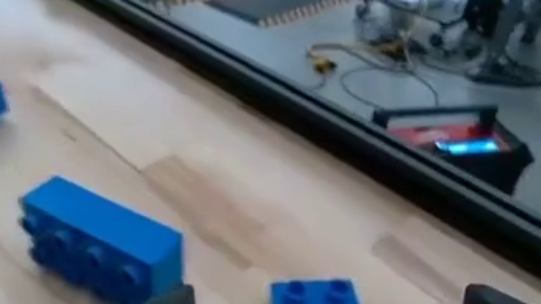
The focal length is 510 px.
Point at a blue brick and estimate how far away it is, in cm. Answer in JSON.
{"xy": [108, 249], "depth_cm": 18.4}
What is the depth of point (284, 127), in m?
0.32
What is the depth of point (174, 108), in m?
0.32
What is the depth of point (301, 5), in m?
3.34
